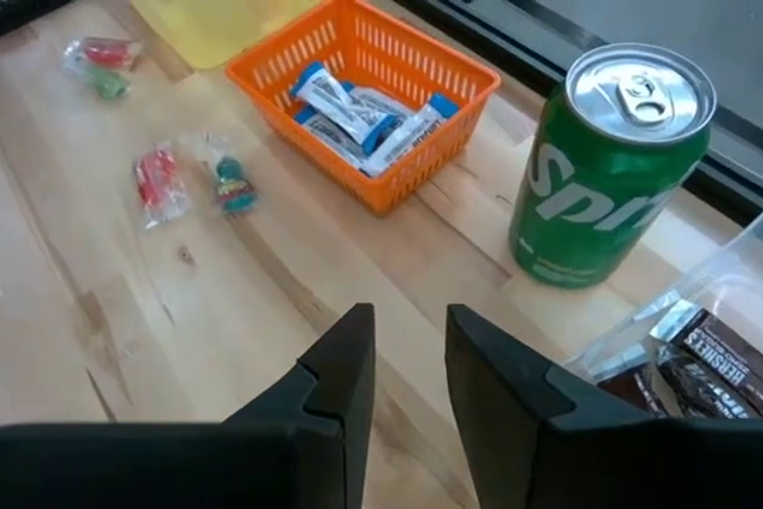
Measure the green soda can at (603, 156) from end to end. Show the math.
Real size ~ 12.4 cm
Opposite edges: (523, 268), (677, 55)
Size in the image = sqrt((677 - 523)**2 + (268 - 55)**2) = 263 px
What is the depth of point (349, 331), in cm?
9.0
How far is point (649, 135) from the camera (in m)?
0.167
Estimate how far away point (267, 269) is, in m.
0.296
